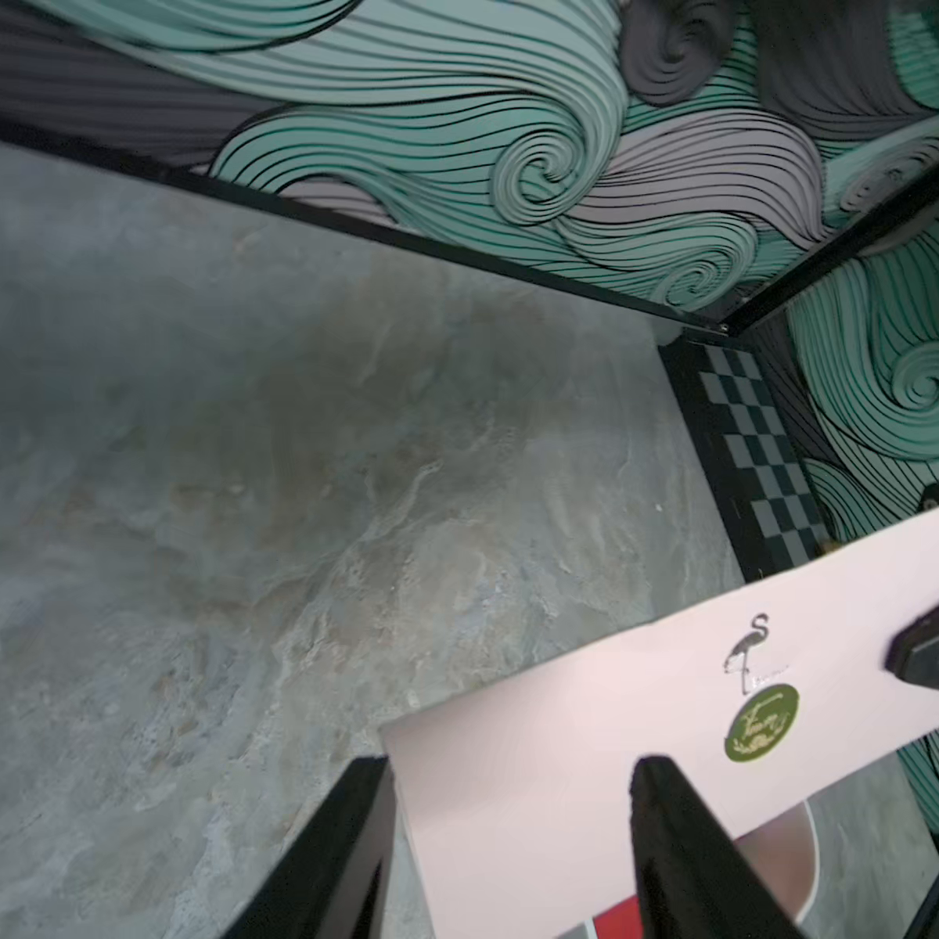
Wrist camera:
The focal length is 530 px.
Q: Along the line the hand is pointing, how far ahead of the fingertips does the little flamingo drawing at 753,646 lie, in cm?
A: 6.0 cm from the fingertips.
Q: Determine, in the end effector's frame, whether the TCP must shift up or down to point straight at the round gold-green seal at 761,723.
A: For pointing at the round gold-green seal at 761,723, the required vertical shift in the gripper's frame is down.
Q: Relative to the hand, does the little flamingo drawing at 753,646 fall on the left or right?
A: I'd say right.
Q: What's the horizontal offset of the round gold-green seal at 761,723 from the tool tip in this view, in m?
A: For the round gold-green seal at 761,723: 0.085 m to the right.
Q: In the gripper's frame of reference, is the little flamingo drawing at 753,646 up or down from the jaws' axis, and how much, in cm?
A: The up/down offset of the little flamingo drawing at 753,646 from the tool axis, in the gripper's frame, is 2.8 cm down.
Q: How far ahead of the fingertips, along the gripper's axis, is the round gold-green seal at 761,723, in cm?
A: Roughly 6.2 cm ahead of the tips.
